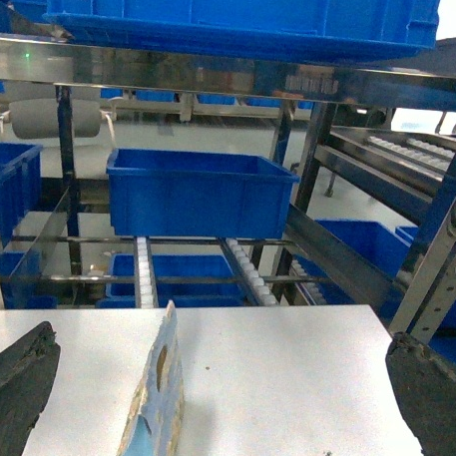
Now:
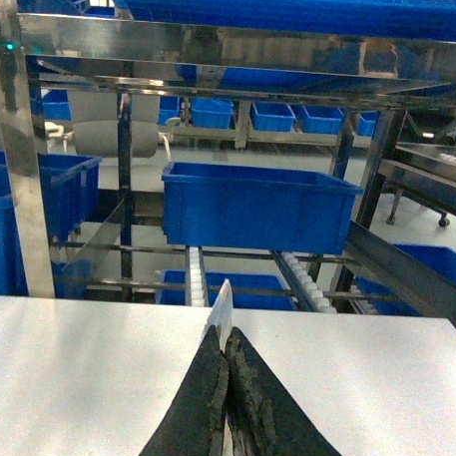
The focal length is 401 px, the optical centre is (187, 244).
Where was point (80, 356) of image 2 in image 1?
hidden
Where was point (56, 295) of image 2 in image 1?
[5, 304]
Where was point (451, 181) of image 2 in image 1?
[376, 170]
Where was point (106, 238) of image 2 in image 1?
[52, 230]
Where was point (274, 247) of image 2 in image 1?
[220, 234]
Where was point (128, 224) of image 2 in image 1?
[74, 213]
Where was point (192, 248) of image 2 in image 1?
[139, 240]
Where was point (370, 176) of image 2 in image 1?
[307, 160]
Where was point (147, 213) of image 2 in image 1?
[93, 200]
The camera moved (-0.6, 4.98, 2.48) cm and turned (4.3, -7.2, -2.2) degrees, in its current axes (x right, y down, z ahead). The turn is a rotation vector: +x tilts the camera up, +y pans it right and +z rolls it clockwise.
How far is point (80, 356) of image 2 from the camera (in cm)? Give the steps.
In image 1: hidden, so can't triangulate
Depth ≈ 46.6 cm
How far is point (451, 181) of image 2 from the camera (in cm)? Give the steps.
In image 1: (376, 170)
Lens distortion: small
Without the rotation = (376, 170) rotated by (-4.3, 7.2, 2.2) degrees = (442, 205)
Parallax in y = 205 - 181 = 24 px
Pixels from centre = 205 - 244 = -39 px
Depth = (focal length × move down - pixels from centre × move ahead) / parallax = (401 × 4.98 - (-39) × 2.48) / 24 = (1996.98 - (-96.72)) / 24 = 2093.7 / 24 = 87.2 cm
